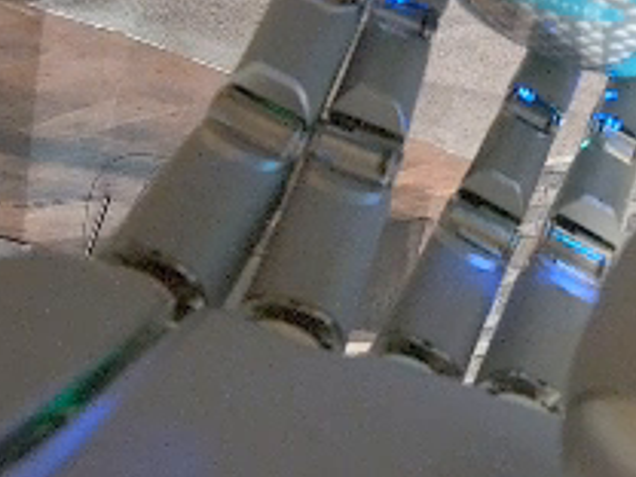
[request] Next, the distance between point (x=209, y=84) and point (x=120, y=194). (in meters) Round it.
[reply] 0.10 m
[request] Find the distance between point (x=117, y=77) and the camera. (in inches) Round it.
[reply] 20 in
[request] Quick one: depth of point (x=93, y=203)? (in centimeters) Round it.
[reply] 54 cm
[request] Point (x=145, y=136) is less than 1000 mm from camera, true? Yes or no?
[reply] yes
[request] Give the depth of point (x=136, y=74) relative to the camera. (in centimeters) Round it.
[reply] 51 cm
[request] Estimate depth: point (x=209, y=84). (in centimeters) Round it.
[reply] 53 cm
